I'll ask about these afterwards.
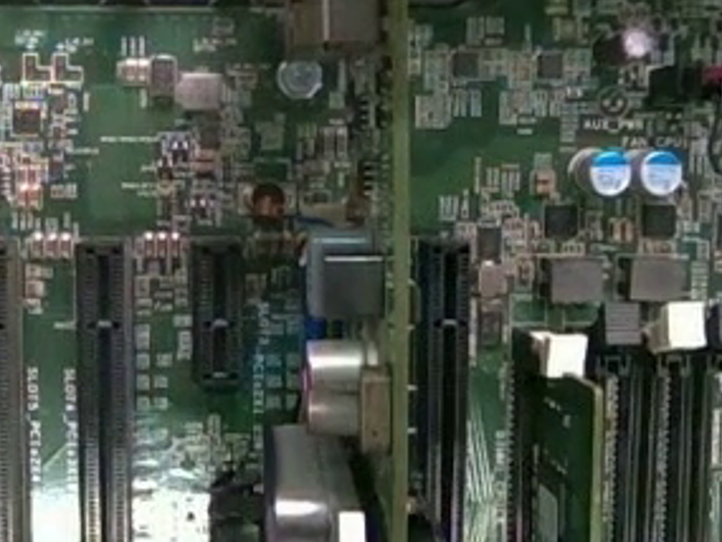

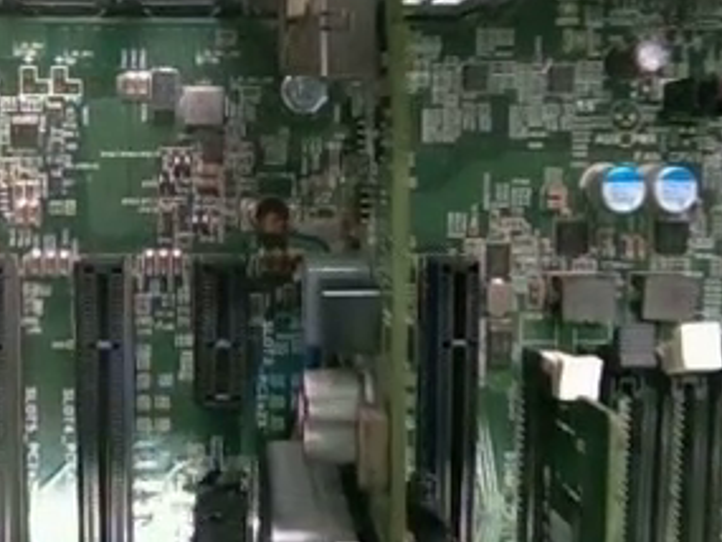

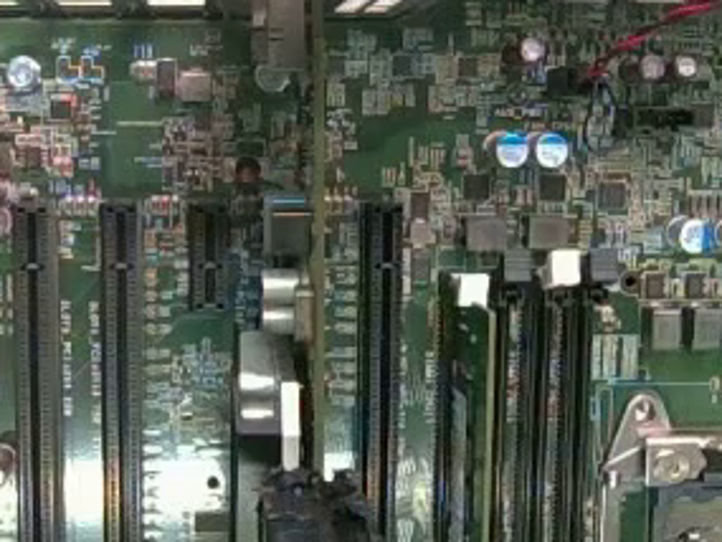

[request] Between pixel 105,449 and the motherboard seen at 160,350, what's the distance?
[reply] 2.8 centimetres
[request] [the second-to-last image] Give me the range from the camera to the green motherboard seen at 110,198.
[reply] 17.4 centimetres
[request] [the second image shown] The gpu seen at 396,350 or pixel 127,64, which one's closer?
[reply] The gpu seen at 396,350
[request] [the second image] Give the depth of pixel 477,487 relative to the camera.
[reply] 19.0 centimetres
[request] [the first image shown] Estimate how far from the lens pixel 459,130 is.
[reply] 18.7 centimetres
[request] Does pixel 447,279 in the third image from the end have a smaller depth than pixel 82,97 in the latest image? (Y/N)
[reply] Y
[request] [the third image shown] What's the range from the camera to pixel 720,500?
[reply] 26.3 centimetres
